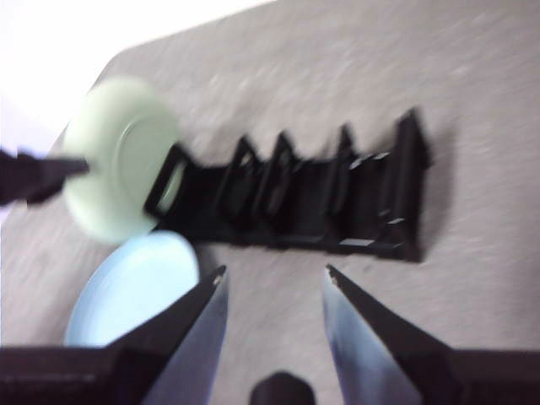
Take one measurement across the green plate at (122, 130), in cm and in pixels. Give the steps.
True span ≈ 18.6 cm
Opposite edges: (95, 238), (137, 79)
Span in the image = √((137 - 95)² + (238 - 79)²) = 164 px
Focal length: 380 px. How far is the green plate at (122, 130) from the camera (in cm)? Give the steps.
Distance from the camera = focal length × true span / span in the image = 380 × 18.6 / 164 = 43.1 cm
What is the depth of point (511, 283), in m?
0.304
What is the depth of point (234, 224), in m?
0.430
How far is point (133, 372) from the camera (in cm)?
6.0
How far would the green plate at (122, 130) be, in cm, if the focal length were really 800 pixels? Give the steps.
Distance from the camera = focal length × true span / span in the image = 800 × 18.6 / 164 = 90.7 cm
